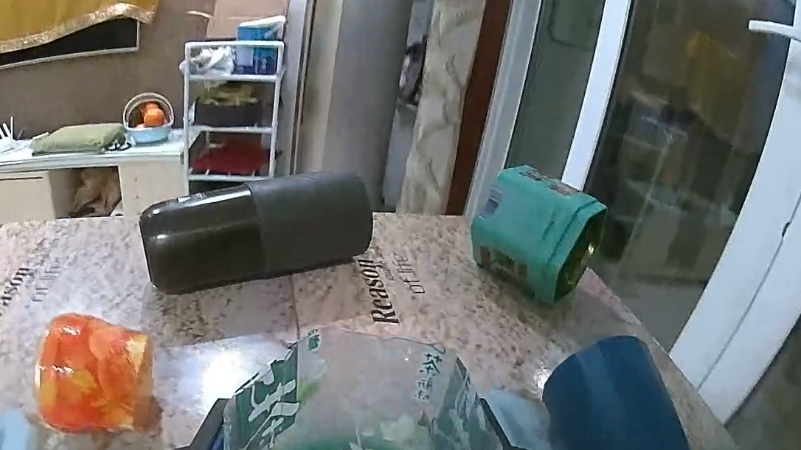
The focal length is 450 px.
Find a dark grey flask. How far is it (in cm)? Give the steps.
Position in the image: (257, 232)
Edge pixels: (249, 182), (266, 279)
Size in the image = √((266 − 249)² + (279 − 182)²) = 98 px
True size ≈ 7.6 cm
Distance = focal length × true size ÷ size in the image = 450 × 7.6 ÷ 98 = 34.9 cm
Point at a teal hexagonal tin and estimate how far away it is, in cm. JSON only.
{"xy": [537, 239], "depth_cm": 34.7}
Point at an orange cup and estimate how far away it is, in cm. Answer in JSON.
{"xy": [94, 372], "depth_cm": 19.0}
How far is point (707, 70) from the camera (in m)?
1.021
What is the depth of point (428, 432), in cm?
9.0
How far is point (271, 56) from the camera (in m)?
1.316
